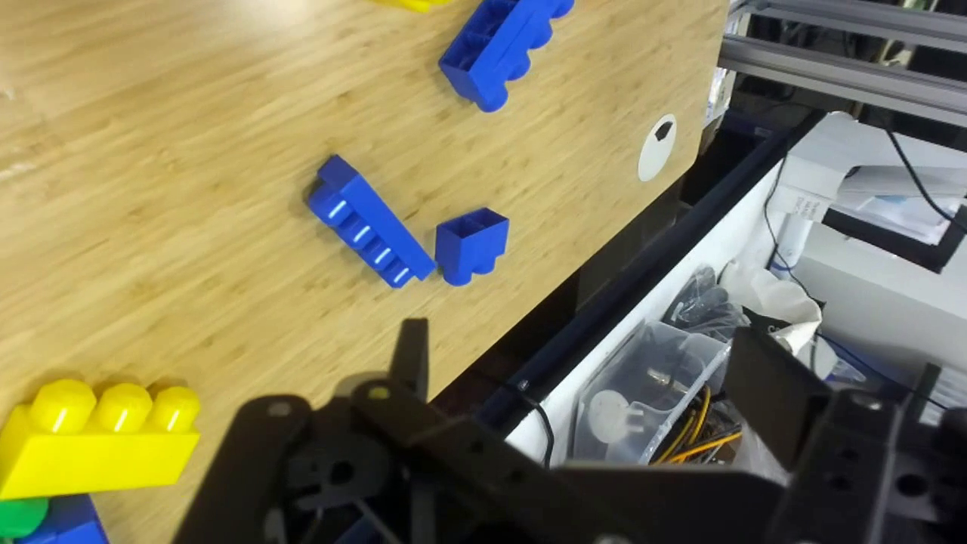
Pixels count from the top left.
Figure out whether the blue two-stud block located at (471, 235) or the green block located at (28, 514) is nearer the camera. Format: JSON
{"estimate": "green block"}
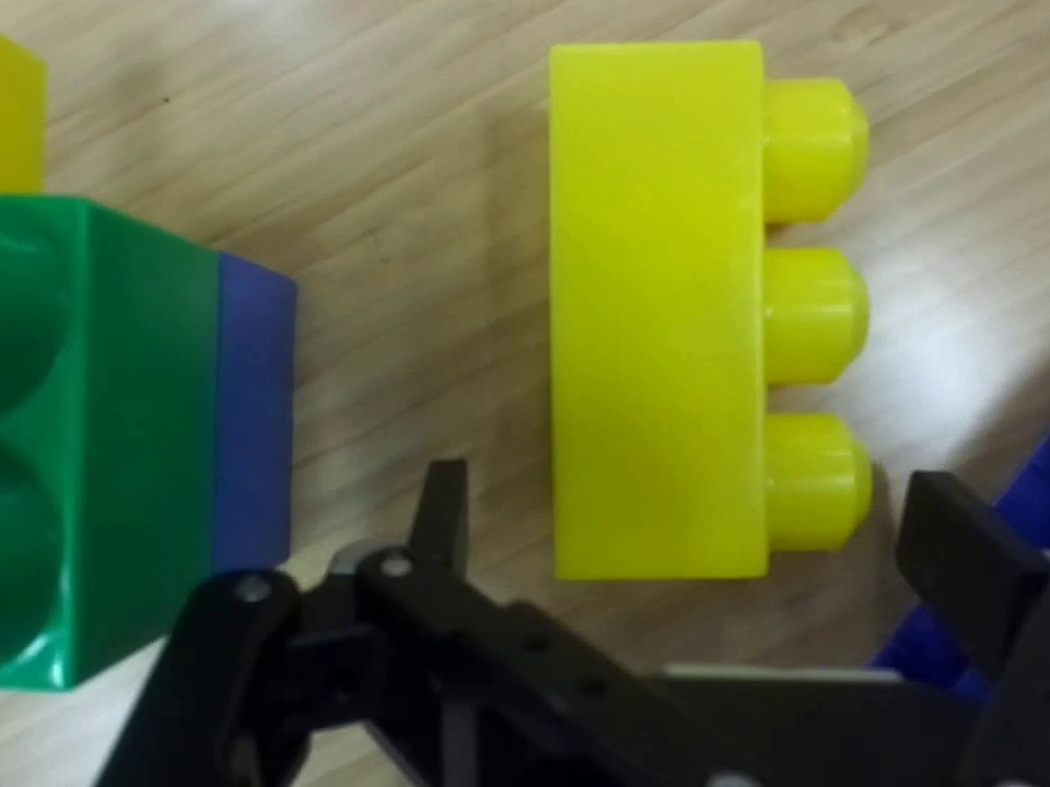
Figure out whether the green block located at (33, 304) or the yellow block located at (703, 482) is nearer the camera. Format: JSON
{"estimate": "green block"}
